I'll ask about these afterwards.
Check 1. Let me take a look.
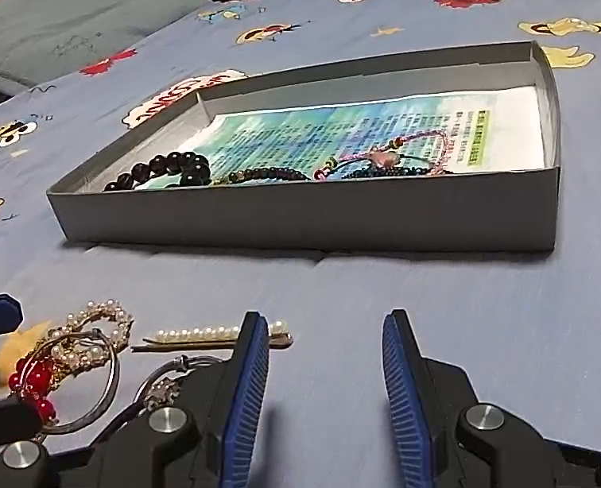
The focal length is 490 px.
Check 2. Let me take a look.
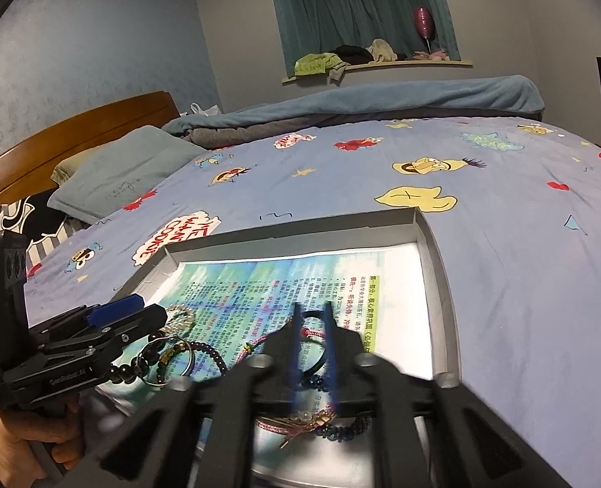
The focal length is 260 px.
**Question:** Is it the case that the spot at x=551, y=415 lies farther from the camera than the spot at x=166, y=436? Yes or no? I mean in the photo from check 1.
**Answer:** yes

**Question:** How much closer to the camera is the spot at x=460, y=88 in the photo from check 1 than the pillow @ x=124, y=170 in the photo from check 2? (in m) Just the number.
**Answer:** 0.477

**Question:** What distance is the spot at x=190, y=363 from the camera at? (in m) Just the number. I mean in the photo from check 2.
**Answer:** 0.163

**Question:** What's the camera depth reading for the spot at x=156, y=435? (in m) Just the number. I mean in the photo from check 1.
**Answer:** 0.077

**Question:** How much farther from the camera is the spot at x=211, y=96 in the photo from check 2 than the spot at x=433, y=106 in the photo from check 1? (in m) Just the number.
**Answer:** 1.690

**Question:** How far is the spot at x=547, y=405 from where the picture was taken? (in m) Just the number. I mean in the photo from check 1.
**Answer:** 0.122

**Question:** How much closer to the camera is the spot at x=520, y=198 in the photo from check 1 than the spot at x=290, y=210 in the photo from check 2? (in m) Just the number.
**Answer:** 0.191

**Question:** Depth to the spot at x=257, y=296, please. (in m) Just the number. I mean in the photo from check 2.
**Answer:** 0.215

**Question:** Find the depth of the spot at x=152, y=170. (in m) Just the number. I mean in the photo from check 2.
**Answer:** 0.873

